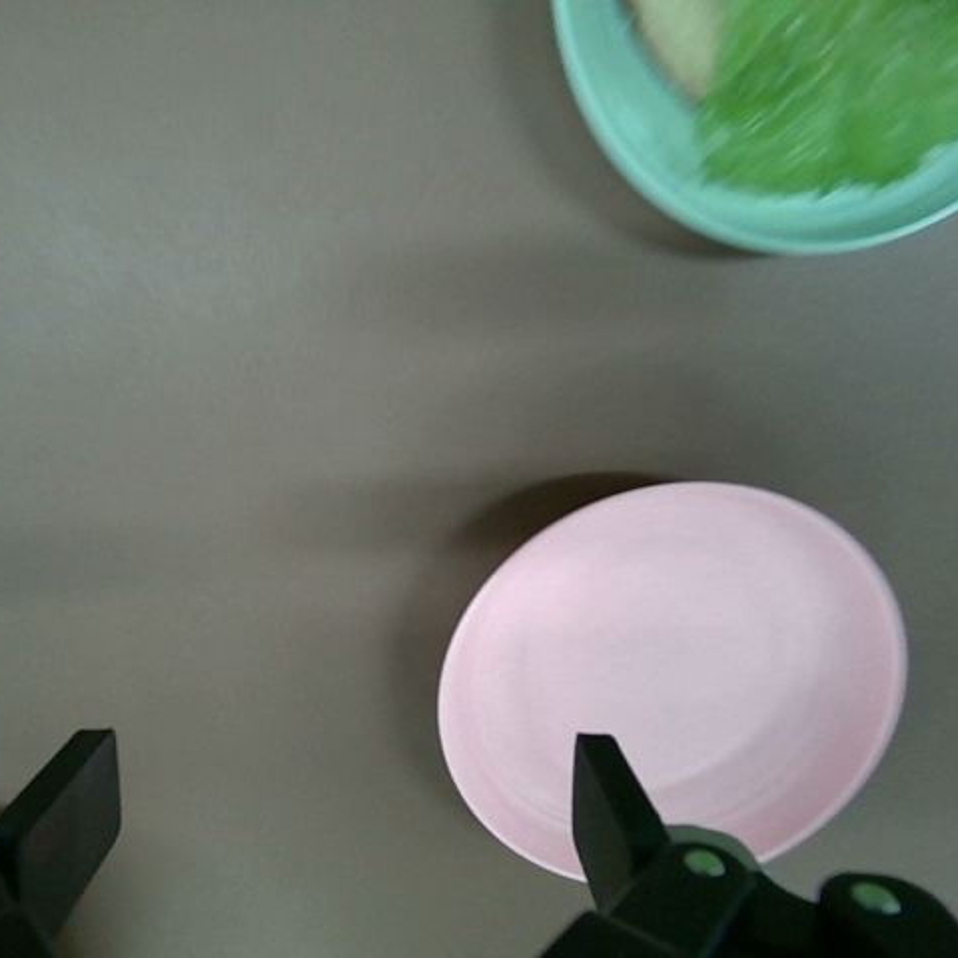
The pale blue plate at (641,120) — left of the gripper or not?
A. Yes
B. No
B
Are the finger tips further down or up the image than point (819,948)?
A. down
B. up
B
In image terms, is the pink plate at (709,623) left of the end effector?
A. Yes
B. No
B
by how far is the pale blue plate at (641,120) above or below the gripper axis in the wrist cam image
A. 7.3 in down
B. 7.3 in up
B
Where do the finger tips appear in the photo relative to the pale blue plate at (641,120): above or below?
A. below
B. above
A
